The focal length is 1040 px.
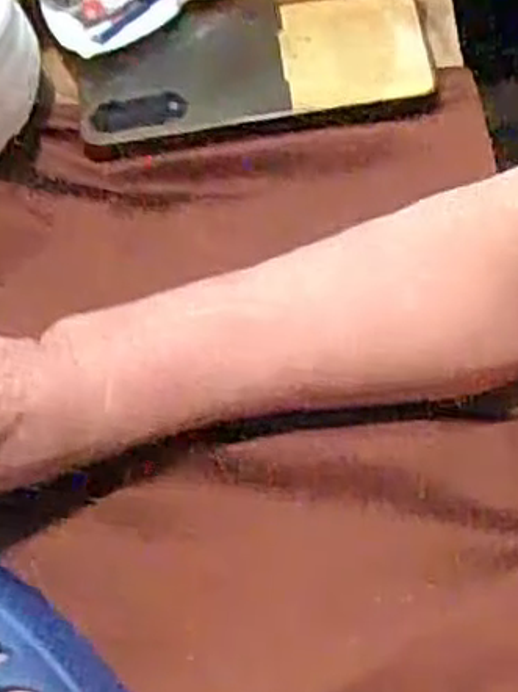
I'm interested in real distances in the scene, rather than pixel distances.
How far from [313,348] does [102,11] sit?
0.702 ft

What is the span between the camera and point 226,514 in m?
0.394

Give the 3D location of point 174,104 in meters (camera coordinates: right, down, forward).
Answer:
(-0.038, -0.109, 0.472)

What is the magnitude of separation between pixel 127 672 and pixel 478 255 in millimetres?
193

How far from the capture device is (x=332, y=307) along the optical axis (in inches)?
14.86

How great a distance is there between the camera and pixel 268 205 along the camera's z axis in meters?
0.450

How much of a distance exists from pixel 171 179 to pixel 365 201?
87 millimetres

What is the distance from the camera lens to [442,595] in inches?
14.59

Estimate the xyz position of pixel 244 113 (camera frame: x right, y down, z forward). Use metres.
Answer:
(-0.006, -0.104, 0.465)

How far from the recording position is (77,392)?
1.233 ft

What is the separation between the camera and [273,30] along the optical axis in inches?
19.20

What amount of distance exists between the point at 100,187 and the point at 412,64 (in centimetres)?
15.1

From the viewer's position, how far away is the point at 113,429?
0.380m

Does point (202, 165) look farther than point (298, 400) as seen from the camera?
Yes

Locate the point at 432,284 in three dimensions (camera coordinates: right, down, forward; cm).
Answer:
(6.3, -2.3, 37.4)

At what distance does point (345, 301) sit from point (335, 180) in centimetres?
9.4

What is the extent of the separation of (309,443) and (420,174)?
13.4cm

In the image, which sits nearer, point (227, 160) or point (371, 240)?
point (371, 240)

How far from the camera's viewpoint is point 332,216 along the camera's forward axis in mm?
448

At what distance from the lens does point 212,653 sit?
1.222 feet

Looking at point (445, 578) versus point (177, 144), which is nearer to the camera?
point (445, 578)
